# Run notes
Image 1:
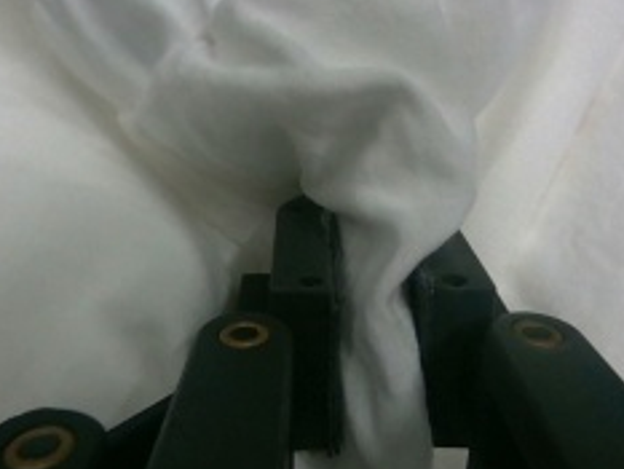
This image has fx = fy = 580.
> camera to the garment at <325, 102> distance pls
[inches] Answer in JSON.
{"answer_in": 3.5}
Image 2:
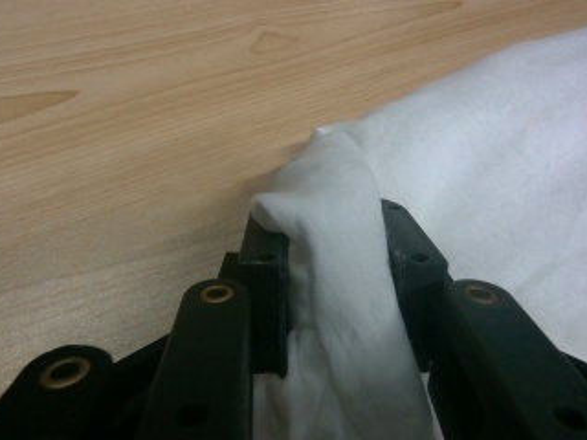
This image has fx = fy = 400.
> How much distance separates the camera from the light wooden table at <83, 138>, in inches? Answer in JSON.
{"answer_in": 5.0}
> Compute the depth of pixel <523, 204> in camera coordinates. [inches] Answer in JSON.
{"answer_in": 5.3}
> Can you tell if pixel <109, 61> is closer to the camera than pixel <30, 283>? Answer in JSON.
{"answer": false}
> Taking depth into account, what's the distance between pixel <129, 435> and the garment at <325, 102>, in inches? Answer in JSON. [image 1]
{"answer_in": 2.1}
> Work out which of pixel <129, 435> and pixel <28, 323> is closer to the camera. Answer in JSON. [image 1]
{"answer": "pixel <129, 435>"}
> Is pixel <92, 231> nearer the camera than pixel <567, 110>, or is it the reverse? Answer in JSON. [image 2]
{"answer": "pixel <92, 231>"}
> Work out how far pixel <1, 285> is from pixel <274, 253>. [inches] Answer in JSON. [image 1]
{"answer_in": 2.2}
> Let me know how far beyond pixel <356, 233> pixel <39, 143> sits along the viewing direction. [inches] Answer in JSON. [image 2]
{"answer_in": 1.7}
